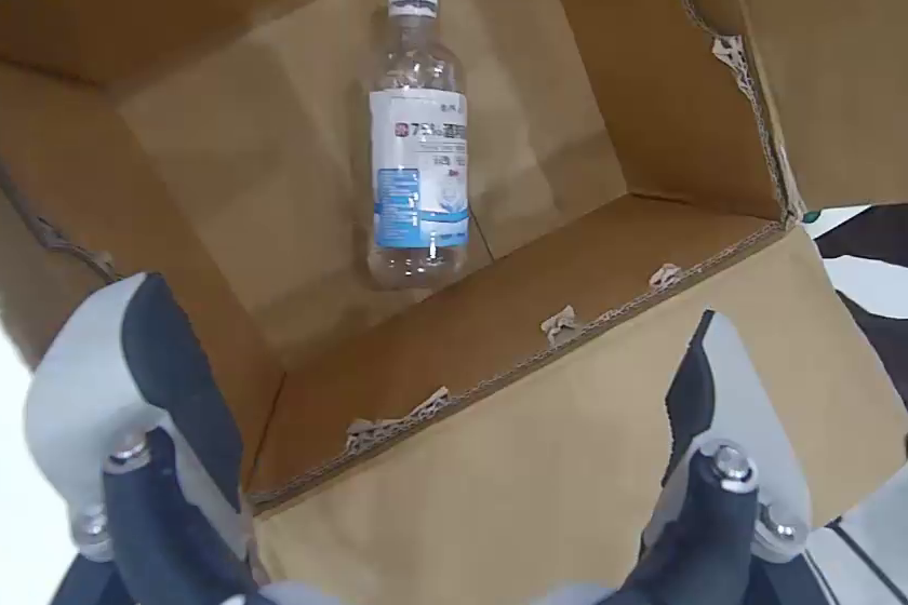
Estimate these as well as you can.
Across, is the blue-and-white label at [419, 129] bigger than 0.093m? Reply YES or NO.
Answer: NO
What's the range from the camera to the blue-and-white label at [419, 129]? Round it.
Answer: roughly 29cm
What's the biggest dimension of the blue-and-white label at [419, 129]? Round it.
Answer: roughly 9cm
